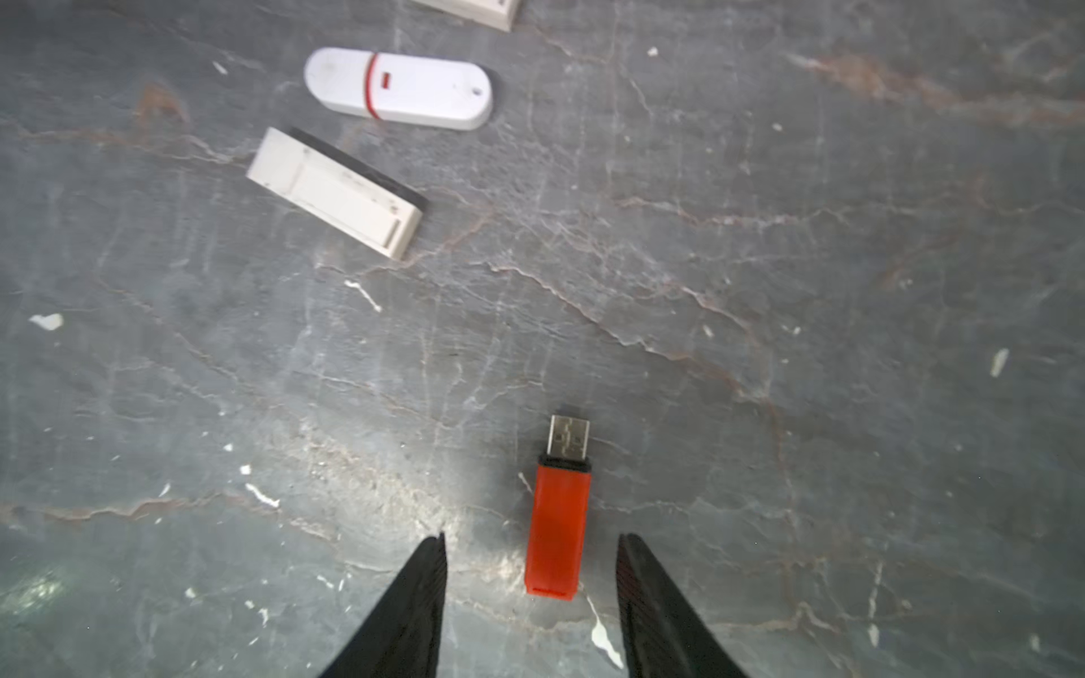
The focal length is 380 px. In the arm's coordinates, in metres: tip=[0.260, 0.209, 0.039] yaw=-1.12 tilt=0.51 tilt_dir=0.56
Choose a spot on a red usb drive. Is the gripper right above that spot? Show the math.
Red usb drive: at (557, 531)
Spot straight below the gripper: (539, 514)
Gap right in the picture ~ 0.006 m
Gap up in the picture ~ -0.005 m
Picture right, in the arm's axes = (cos(yaw), sin(yaw)) = (cos(-1.12), sin(-1.12)) = (0.436, -0.900)
Picture up, in the arm's axes = (-sin(yaw), cos(yaw)) = (0.900, 0.436)
Move = gap right * picture right + gap up * picture up = 0.006 * (0.436, -0.900) + (-0.005) * (0.900, 0.436) = (-0.002, -0.008) m
Goal = tip + move = (0.260, 0.209) + (-0.002, -0.008) = (0.258, 0.201) m
Distance to move = sqrt((-0.002)**2 + (-0.008)**2) = 0.008 m
Lined up (within 0.02 m)? 0.008 < 0.02, so yes
